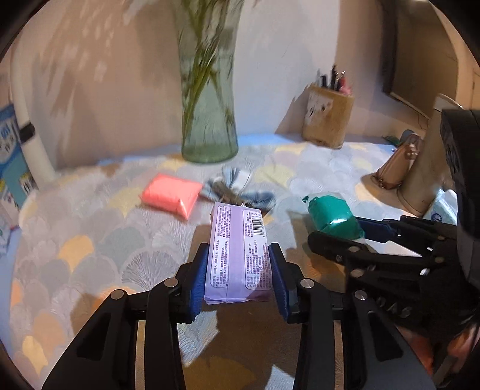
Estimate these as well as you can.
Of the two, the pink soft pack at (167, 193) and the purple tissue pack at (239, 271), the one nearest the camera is the purple tissue pack.
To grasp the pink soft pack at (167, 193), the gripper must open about 3.8 cm.
